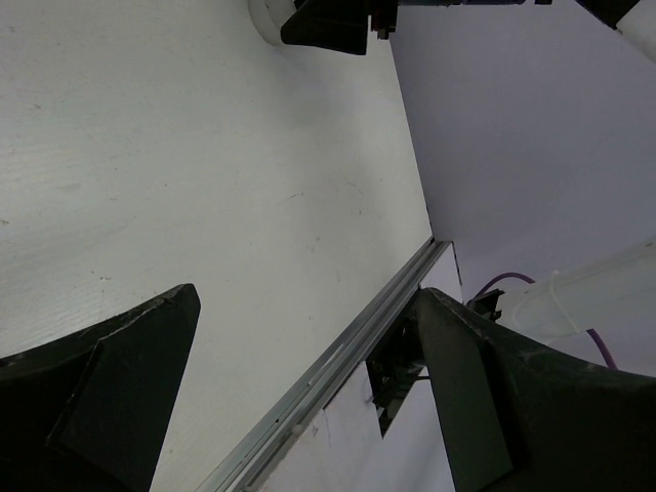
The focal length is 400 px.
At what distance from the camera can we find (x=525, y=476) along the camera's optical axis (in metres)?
0.074

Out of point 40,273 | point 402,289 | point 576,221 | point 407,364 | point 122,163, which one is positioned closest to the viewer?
point 40,273

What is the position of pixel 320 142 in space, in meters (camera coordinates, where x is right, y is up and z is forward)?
(0.000, 0.115, 0.431)

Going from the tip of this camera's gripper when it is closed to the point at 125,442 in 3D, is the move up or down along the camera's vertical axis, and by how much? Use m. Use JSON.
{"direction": "down", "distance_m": 0.031}

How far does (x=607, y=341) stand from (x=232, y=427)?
0.673 meters

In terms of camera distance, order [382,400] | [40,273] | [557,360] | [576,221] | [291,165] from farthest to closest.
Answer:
[576,221], [382,400], [291,165], [40,273], [557,360]

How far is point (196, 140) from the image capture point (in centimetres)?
29.5

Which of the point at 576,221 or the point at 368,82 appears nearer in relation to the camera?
the point at 368,82

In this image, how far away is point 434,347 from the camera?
128mm

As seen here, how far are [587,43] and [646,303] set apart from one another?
0.397 meters

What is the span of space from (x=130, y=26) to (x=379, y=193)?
13.96 inches

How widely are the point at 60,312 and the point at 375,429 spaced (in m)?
0.380

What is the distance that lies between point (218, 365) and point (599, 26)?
656 mm

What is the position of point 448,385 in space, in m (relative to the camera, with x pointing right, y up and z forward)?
(0.036, -0.039, 0.114)

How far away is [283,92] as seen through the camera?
0.386 meters

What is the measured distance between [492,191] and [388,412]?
41.7 cm

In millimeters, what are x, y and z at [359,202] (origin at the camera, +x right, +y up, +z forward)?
(48, 58, 493)

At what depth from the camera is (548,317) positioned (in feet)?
1.375

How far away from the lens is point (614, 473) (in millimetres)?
54

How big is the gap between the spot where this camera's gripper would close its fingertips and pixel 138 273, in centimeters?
14.6

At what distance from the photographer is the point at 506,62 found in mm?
615

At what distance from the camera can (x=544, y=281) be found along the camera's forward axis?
436 mm

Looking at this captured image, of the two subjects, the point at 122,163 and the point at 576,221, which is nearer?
the point at 122,163

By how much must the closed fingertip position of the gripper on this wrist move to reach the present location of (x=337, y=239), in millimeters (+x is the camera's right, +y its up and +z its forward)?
(24, 28, 295)

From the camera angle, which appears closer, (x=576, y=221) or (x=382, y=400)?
(x=382, y=400)

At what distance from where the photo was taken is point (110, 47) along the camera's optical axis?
0.245m

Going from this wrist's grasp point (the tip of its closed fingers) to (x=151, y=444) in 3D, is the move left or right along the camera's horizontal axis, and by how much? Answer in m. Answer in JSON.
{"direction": "left", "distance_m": 0.042}
